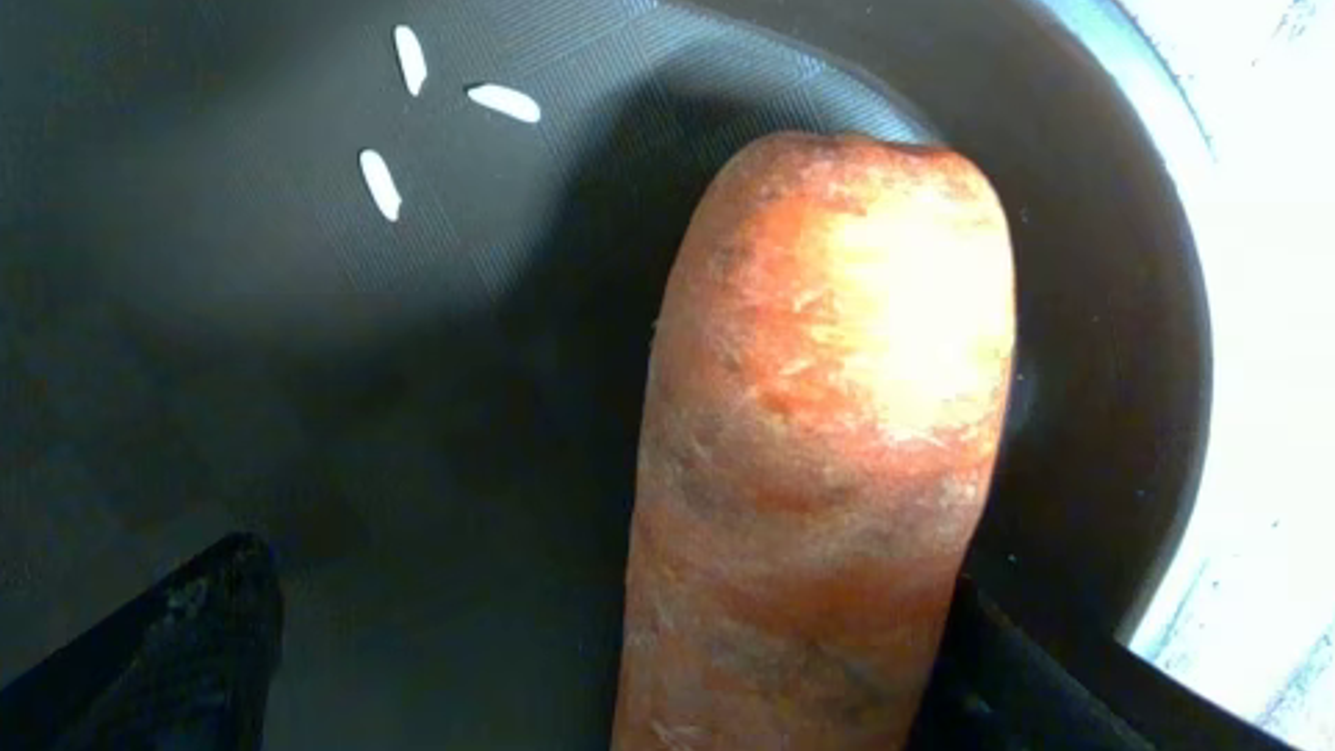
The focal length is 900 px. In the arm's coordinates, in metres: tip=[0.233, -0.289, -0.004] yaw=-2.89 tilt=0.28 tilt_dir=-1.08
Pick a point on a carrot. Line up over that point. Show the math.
Carrot: at (829, 386)
Going straight down, the gripper lands at: (578, 561)
Offset right in the image ≈ 0.021 m
Offset up in the image ≈ 0.029 m
Image right, in the arm's axes = (cos(yaw), sin(yaw)) = (cos(-2.89), sin(-2.89)) = (-0.969, -0.249)
Image up, in the arm's axes = (-sin(yaw), cos(yaw)) = (0.249, -0.969)
Move = offset right * image right + offset up * image up = 0.021 * (-0.969, -0.249) + 0.029 * (0.249, -0.969) = (-0.013, -0.033) m
New position = tip + move = (0.233, -0.289) + (-0.013, -0.033) = (0.220, -0.322) m
Distance to move = sqrt((-0.013)^2 + (-0.033)^2) = 0.035 m
Already lined up (within 0.02 m)? 0.035 >= 0.02, so no
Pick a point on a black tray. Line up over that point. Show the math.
Black tray: at (34, 214)
Going straight down, the gripper lands at: (578, 561)
Offset right in the image ≈ -0.057 m
Offset up in the image ≈ 0.037 m
Image right, in the arm's axes = (cos(yaw), sin(yaw)) = (cos(-2.89), sin(-2.89)) = (-0.969, -0.249)
Image up, in the arm's axes = (-sin(yaw), cos(yaw)) = (0.249, -0.969)
Move = offset right * image right + offset up * image up = -0.057 * (-0.969, -0.249) + 0.037 * (0.249, -0.969) = (0.064, -0.022) m
New position = tip + move = (0.233, -0.289) + (0.064, -0.022) = (0.297, -0.311) m
Distance to move = sqrt(0.064^2 + (-0.022)^2) = 0.068 m
Already lined up (within 0.02 m)? 0.068 >= 0.02, so no
